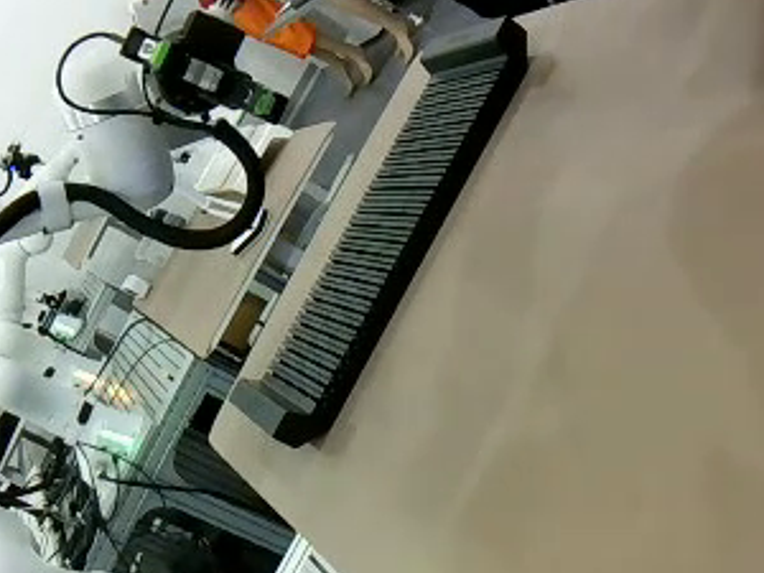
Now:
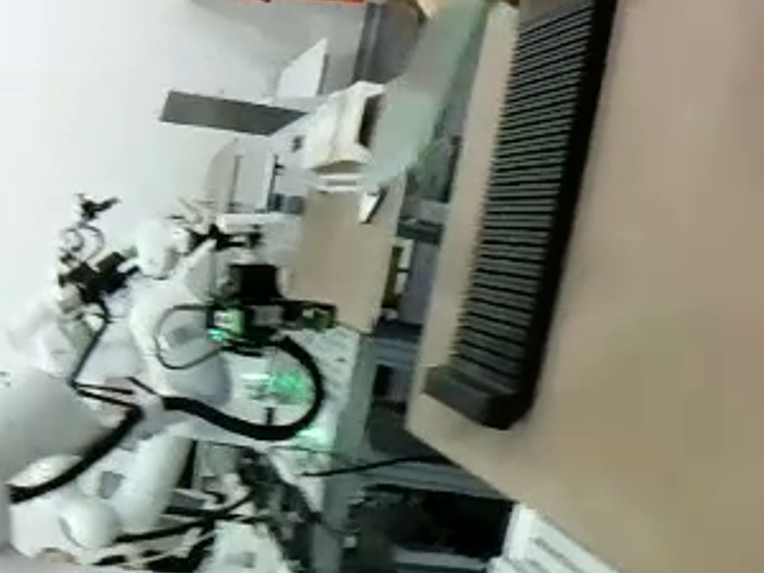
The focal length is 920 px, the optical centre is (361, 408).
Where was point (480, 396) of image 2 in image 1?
[281, 411]
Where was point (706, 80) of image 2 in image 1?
[571, 163]
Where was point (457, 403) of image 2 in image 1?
[260, 417]
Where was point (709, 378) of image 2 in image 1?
[490, 427]
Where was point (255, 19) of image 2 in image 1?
hidden
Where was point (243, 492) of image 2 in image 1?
[39, 482]
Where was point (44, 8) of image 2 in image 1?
out of view
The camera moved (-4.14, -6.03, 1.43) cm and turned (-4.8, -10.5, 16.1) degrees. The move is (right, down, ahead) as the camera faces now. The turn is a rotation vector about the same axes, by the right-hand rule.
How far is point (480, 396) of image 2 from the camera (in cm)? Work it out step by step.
Same point in image 1: (281, 411)
Lens distortion: small
Without the rotation = (281, 411) rotated by (4.8, 10.5, -16.1) degrees = (441, 333)
Disparity in y = 333 - 396 = -63 px
Pixels from centre = 333 - 408 = -75 px
Depth = (focal length × move down - pixels from centre × move ahead) / disparity = (920 × (-6.03) - (-75) × 1.43) / (-63) = (-5547.6 - (-107.25)) / (-63) = -5440.35 / (-63) = 86.4 cm
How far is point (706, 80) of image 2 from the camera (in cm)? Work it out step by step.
Same point in image 1: (571, 163)
Lens distortion: too large to triangulate
Estimated depth ≈ 64.5 cm
